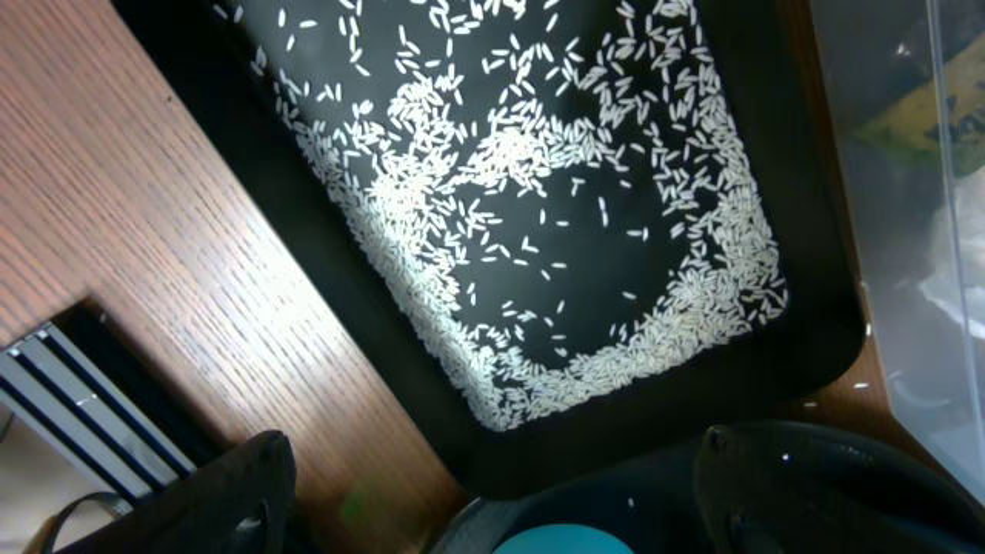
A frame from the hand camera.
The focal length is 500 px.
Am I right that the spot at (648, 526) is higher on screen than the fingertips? No
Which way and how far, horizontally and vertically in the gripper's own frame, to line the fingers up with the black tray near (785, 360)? 131 millimeters right, 61 millimeters down
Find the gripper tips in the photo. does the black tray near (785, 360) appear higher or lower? Higher
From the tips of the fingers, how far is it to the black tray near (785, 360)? Approximately 184 millimeters
